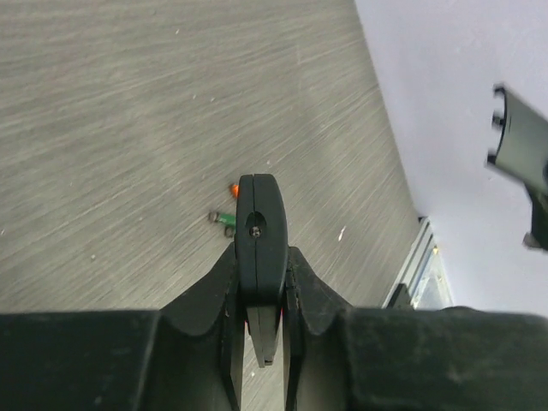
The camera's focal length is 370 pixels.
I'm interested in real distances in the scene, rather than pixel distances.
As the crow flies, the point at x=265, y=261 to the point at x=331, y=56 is 510 mm.
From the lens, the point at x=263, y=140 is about 397 mm away.
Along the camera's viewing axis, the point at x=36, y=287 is 217 mm out.
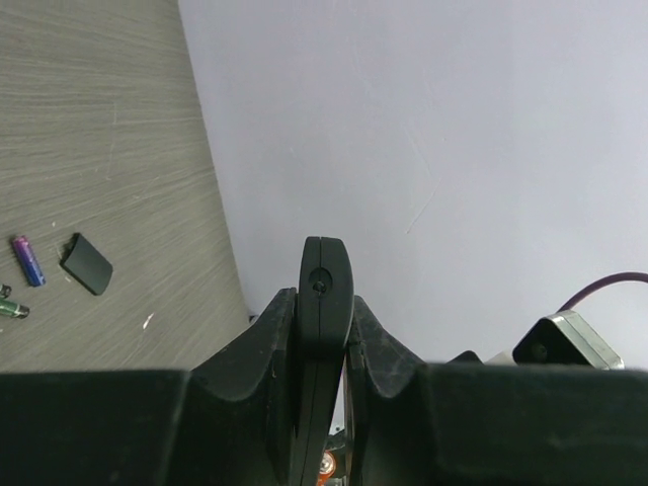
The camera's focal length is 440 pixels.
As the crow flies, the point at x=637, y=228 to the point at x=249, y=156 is 659 mm.
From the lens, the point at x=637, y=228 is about 714 mm away.
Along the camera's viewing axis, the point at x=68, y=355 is 389 mm out.
